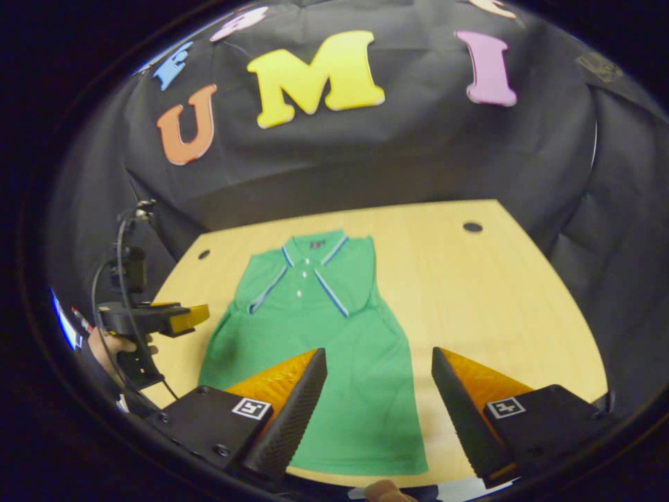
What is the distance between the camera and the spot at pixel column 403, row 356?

The depth is 278 mm.

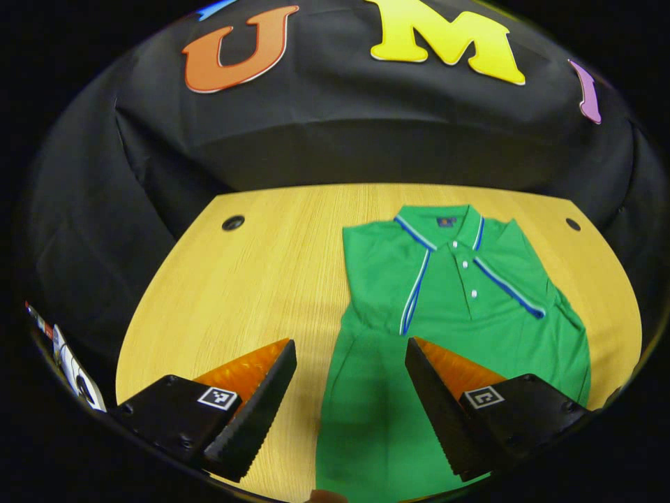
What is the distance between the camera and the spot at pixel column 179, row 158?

The depth is 416 mm.

